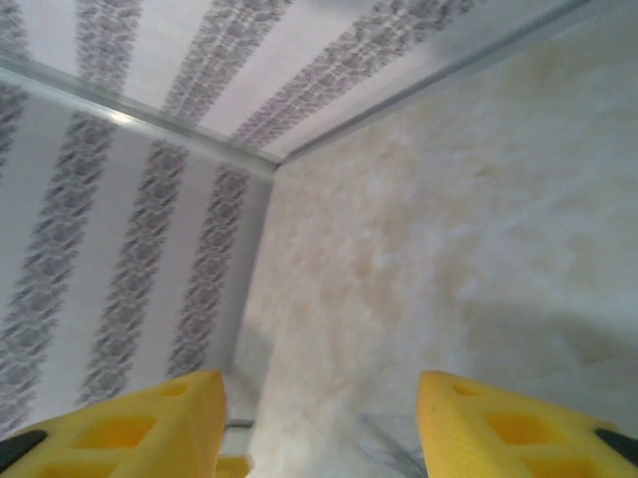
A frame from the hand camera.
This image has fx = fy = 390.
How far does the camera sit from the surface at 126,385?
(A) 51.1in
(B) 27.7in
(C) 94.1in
(B)
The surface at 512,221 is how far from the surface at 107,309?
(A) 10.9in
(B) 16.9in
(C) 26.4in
(C)
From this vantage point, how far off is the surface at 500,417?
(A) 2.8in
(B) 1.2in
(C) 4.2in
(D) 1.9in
(A)
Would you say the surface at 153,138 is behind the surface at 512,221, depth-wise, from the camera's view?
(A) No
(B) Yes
(B)
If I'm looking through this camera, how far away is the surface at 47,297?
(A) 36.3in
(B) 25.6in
(B)
